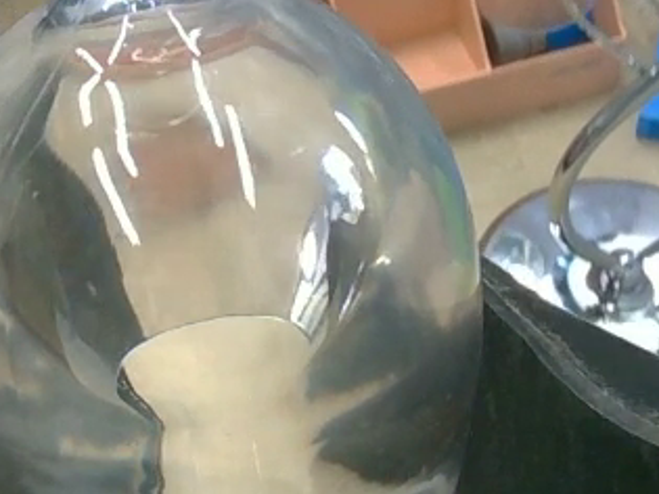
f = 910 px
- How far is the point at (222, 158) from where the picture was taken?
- 92 mm
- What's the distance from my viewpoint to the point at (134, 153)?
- 91 mm
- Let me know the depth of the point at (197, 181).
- 92 mm
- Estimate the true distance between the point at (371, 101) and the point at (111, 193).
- 31 mm
